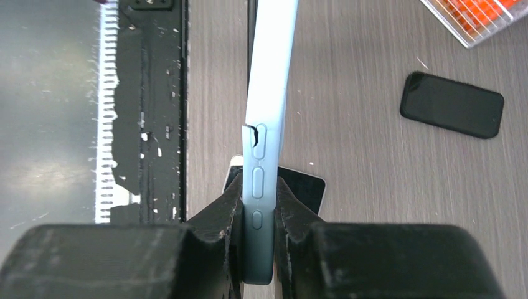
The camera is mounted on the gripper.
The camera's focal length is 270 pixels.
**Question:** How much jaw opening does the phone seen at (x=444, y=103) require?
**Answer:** around 7.6 centimetres

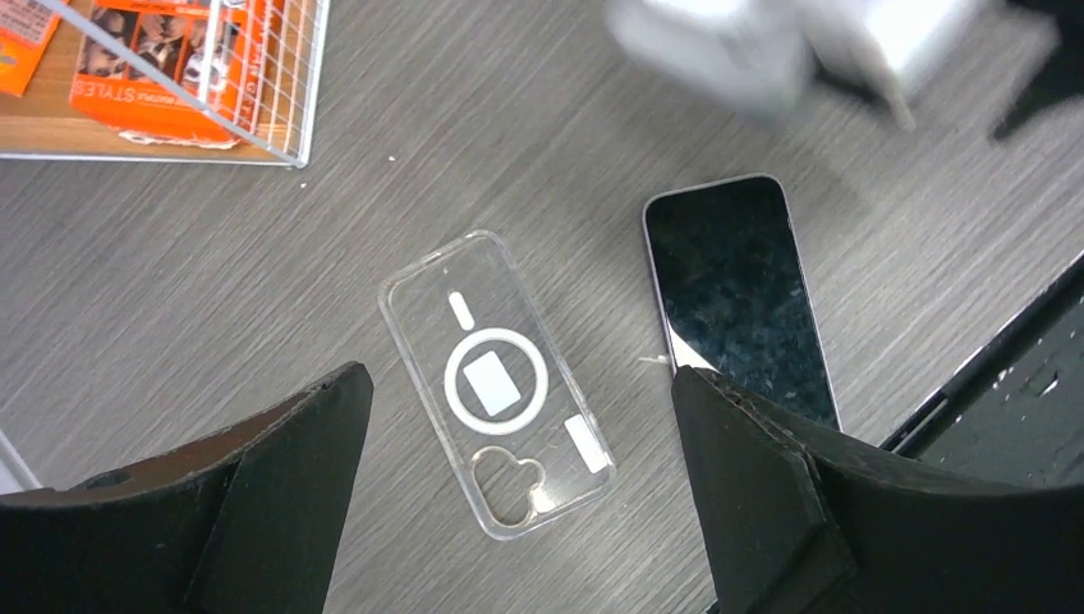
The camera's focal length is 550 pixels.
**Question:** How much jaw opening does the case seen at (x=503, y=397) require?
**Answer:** around 7.7 centimetres

